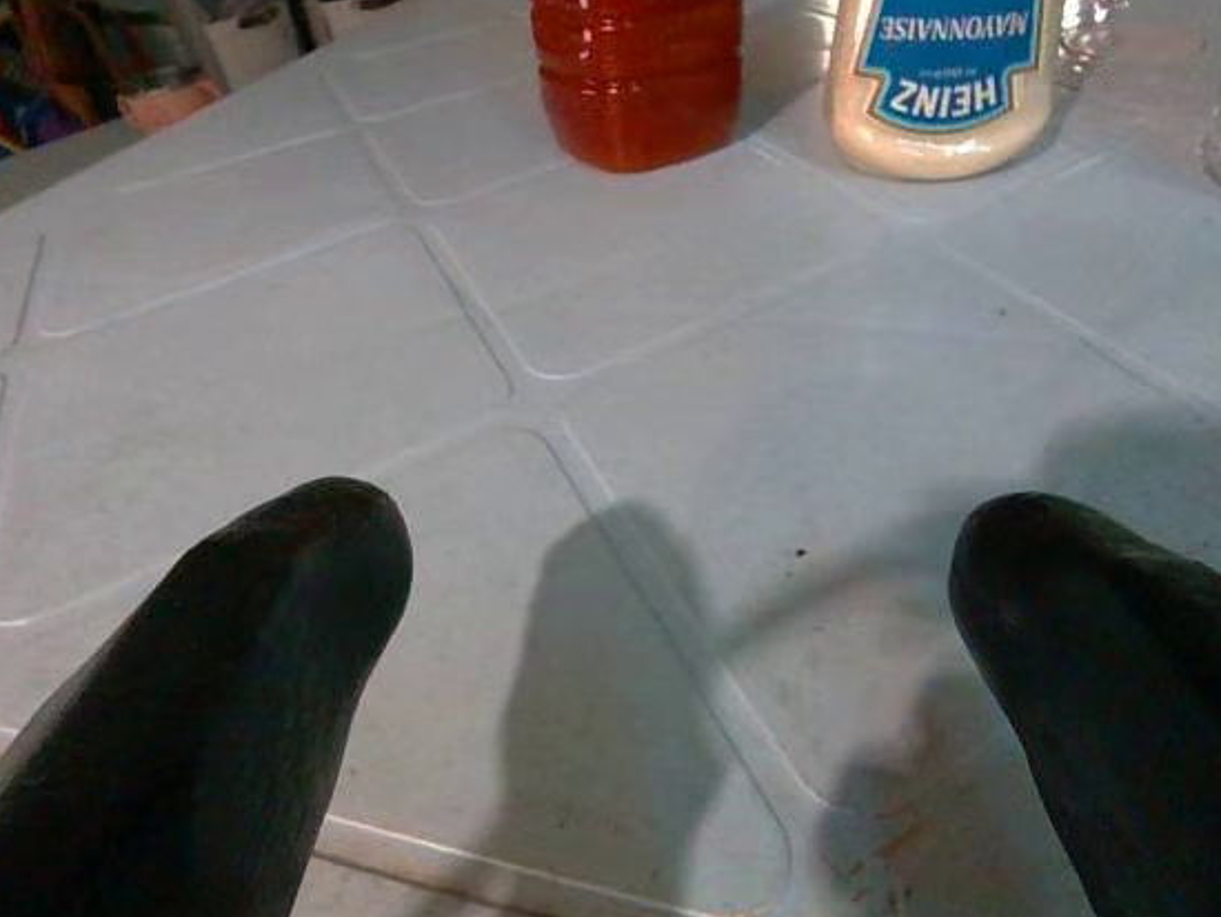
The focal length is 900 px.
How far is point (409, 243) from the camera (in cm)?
24.7
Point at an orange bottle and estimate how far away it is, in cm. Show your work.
Position in the image: (633, 18)
Edges: (540, 57), (738, 57)
Apparent span = 738 - 540 = 198 px
True span ~ 5.7 cm
Distance from the camera = focal length * true span / apparent span = 900 * 5.7 / 198 = 25.9 cm
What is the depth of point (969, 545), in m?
0.10
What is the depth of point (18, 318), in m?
0.24
